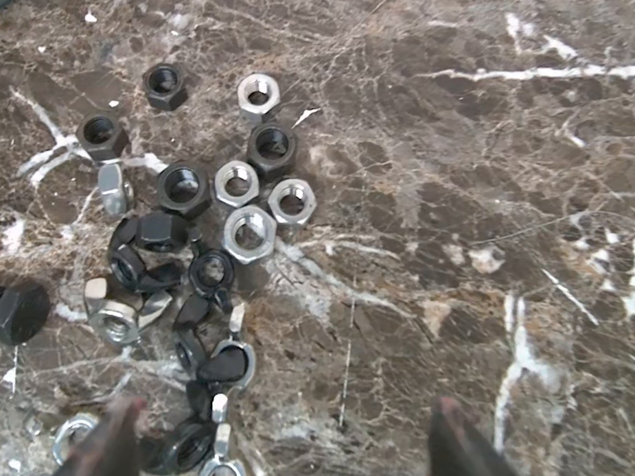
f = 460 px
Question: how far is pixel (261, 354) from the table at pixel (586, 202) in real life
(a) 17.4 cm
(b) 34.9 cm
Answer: a

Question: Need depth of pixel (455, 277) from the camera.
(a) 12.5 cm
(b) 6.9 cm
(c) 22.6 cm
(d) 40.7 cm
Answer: c

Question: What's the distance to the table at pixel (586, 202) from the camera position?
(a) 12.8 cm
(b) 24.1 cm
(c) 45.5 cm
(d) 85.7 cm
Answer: b

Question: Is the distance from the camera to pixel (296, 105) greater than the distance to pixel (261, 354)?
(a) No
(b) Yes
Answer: b

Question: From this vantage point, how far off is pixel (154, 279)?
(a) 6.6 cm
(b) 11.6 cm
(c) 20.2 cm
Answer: c

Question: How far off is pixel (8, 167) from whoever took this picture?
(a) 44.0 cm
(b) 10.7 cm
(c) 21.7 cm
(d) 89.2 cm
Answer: c

